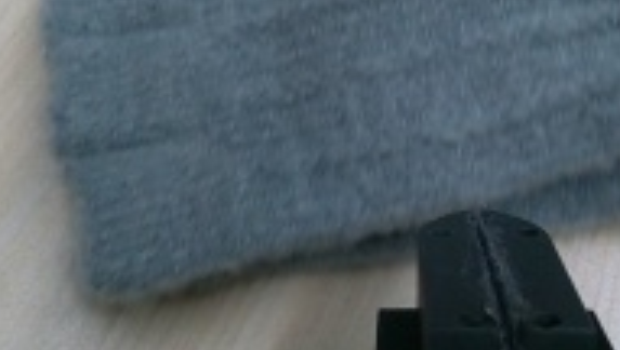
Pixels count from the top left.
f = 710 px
Question: Could you estimate how far pixel (361, 160) is from the camera (centimetres)? Leave out the unit.
Answer: 12.0

Question: Work out how far pixel (602, 163) is from the camera's viewpoint. Measure in centimetres. Leave out the unit.
Answer: 11.8

Question: What's the camera's distance to pixel (326, 332) (centimetres)? Leave out the unit.
Answer: 12.1

